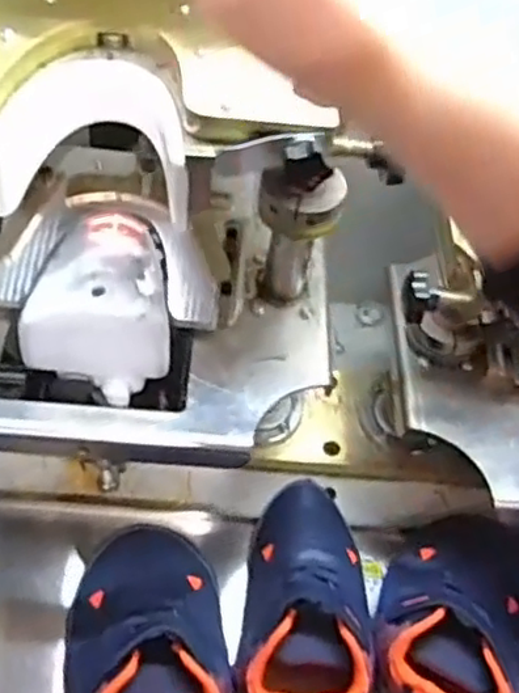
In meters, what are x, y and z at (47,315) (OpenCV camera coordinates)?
(-0.133, -0.020, 0.504)

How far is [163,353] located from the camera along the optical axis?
53.9cm

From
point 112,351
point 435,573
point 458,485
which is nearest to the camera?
point 112,351

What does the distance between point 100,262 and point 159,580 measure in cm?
25.4

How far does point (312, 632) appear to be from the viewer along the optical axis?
0.57 m

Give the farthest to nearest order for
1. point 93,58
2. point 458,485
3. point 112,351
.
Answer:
1. point 458,485
2. point 112,351
3. point 93,58

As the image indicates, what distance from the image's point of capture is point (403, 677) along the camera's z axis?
0.56 m

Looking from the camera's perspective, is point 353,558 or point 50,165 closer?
point 50,165

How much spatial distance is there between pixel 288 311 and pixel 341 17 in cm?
30.2

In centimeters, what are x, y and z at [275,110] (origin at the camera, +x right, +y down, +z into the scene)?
(0.9, -12.7, 43.4)

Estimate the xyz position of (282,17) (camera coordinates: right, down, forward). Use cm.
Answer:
(0.8, -12.1, 29.6)

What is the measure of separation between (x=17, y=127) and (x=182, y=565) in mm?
353

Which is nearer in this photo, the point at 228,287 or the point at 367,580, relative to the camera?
the point at 228,287

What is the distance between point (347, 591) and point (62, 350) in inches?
10.81

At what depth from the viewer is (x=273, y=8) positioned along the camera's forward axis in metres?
0.29

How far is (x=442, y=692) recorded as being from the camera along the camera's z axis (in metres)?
0.55

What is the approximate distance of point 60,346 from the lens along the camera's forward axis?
533mm

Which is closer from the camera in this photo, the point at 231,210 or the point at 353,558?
the point at 231,210

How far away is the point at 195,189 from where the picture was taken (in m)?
0.46

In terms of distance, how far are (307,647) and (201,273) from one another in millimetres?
267

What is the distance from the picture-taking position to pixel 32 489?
682 millimetres

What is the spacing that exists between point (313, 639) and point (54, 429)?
23.0 centimetres

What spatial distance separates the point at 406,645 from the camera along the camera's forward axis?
0.57m
